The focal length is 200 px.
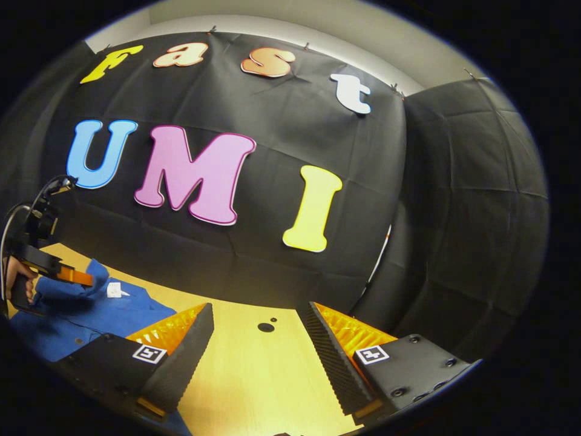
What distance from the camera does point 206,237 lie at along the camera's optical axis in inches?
22.47

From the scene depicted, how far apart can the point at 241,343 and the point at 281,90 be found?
97.1 cm

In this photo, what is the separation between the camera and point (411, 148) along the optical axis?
2.492 ft

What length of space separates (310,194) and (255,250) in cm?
28.4

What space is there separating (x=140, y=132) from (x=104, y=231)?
1.428ft

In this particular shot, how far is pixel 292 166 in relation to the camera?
626mm

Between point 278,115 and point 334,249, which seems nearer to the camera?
point 278,115

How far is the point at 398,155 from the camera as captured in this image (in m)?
0.773

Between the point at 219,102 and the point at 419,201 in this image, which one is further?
the point at 419,201

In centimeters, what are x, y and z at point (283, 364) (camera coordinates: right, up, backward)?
(0.3, -42.5, -36.0)

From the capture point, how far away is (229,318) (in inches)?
20.66

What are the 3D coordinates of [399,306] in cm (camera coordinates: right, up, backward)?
(45.6, -38.5, -60.3)

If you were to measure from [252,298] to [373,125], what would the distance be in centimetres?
97.6

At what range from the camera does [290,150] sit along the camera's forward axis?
2.036 feet

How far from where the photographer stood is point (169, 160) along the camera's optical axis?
19.56 inches

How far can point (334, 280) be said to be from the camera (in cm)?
73.5

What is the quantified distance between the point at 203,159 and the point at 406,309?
3.120ft

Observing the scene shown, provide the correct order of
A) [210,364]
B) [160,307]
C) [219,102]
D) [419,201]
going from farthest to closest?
[419,201] > [219,102] > [160,307] > [210,364]

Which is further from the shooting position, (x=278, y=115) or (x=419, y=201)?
(x=419, y=201)

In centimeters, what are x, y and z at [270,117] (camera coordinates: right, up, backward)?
(-5.4, 40.0, -58.7)

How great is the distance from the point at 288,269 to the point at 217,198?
1.210 feet

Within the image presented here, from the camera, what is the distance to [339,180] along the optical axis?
2.270 feet

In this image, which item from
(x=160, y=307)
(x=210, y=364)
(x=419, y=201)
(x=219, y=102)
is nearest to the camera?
(x=210, y=364)
